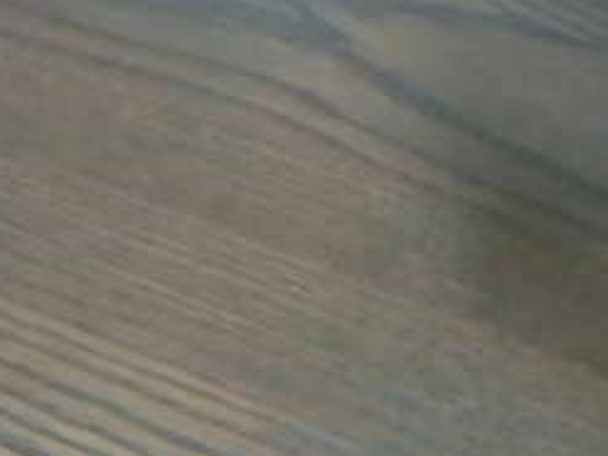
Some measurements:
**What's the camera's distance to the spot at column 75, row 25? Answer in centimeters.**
41.9

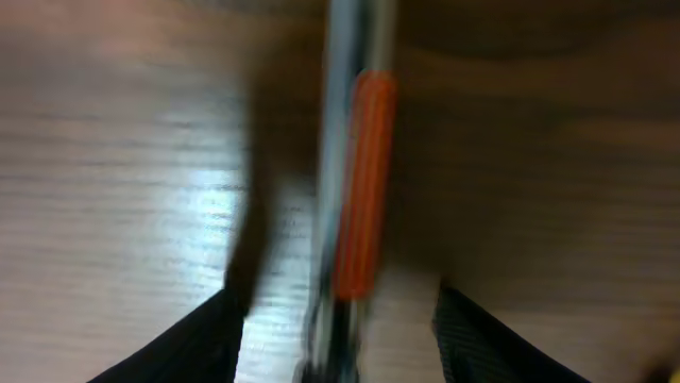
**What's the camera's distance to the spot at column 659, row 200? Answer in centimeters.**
8.2

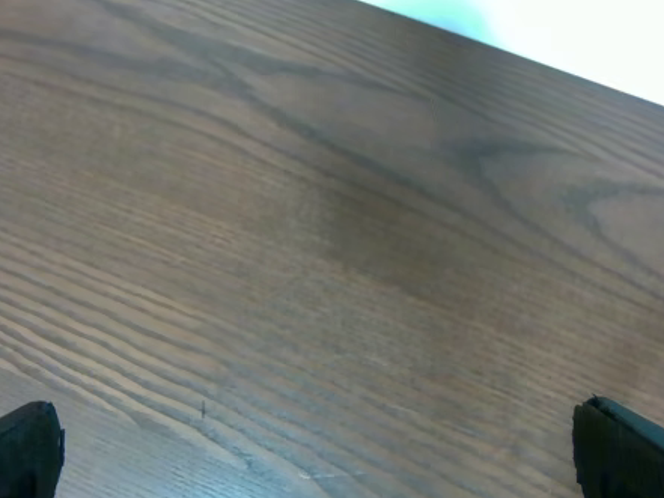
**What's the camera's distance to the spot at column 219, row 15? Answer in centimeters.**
39.3

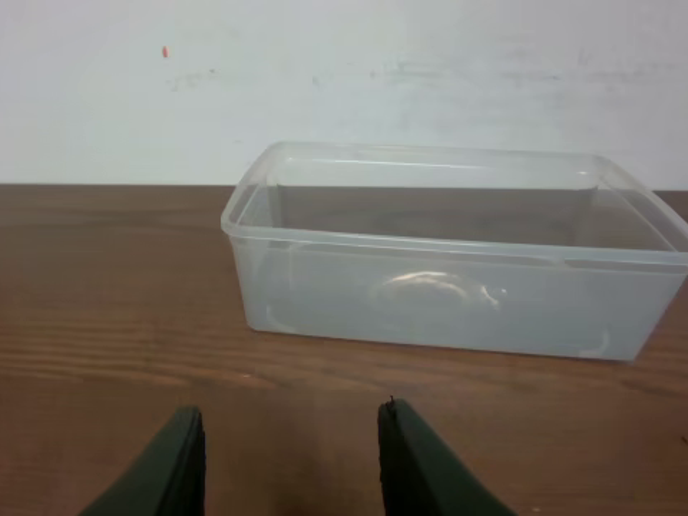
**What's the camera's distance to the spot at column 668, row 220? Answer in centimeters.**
32.4

